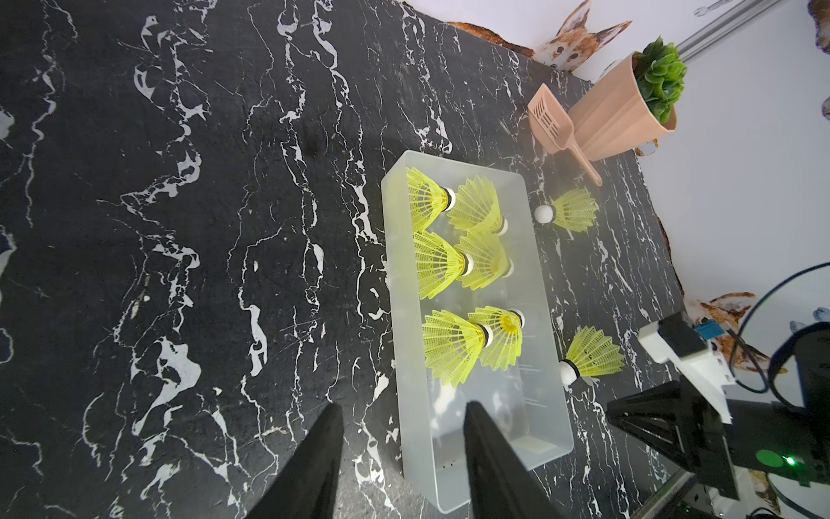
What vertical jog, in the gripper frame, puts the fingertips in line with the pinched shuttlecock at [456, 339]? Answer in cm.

10.4 centimetres down

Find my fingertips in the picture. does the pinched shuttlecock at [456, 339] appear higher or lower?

higher

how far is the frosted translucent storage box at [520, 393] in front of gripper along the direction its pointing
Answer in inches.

7.0 inches

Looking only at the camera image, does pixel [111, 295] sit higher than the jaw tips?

yes

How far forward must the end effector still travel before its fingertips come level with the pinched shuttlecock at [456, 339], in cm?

14.8 centimetres

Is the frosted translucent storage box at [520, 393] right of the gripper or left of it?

right

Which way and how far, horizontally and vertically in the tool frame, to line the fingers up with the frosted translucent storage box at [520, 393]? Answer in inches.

5.4 inches to the right, 8.2 inches down

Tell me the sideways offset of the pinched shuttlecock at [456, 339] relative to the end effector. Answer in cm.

4.8 centimetres to the right

